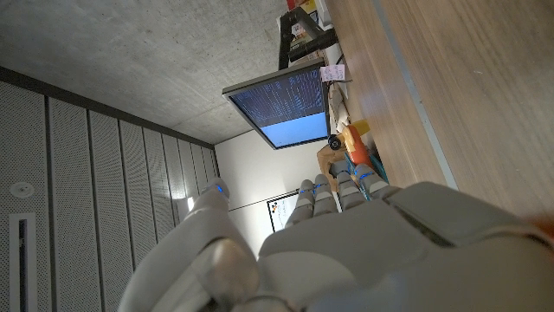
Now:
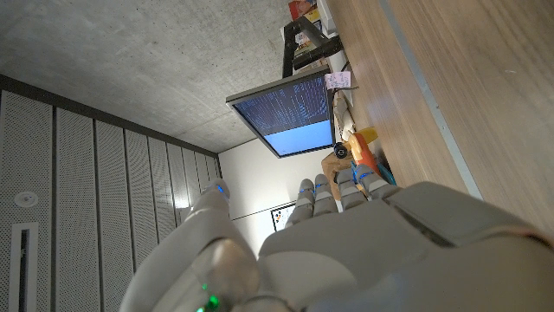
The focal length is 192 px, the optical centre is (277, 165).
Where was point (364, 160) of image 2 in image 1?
[357, 152]
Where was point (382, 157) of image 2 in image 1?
[373, 148]
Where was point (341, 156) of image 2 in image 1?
[335, 148]
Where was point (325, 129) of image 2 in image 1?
[320, 121]
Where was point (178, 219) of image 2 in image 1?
[176, 213]
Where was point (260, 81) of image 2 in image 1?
[257, 71]
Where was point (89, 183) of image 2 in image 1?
[85, 174]
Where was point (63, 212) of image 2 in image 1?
[60, 203]
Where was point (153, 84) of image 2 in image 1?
[148, 74]
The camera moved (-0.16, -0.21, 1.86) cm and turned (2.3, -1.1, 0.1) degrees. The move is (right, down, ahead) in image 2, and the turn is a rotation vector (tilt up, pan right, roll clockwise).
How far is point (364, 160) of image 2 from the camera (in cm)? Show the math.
In image 1: (357, 152)
Lens distortion: small
Corrected for the turn = (357, 152) rotated by (-2.3, 1.1, -0.1) degrees = (361, 160)
Parallax in x = 361 - 364 = -3 px, too small to triangulate
Depth by eye ≈ 59.7 cm
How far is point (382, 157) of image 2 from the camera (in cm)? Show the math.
In image 1: (373, 148)
Lens distortion: small
Corrected for the turn = (373, 148) rotated by (-2.3, 1.1, -0.1) degrees = (377, 155)
Parallax in x = 377 - 382 = -5 px, too small to triangulate
Depth by eye ≈ 63.8 cm
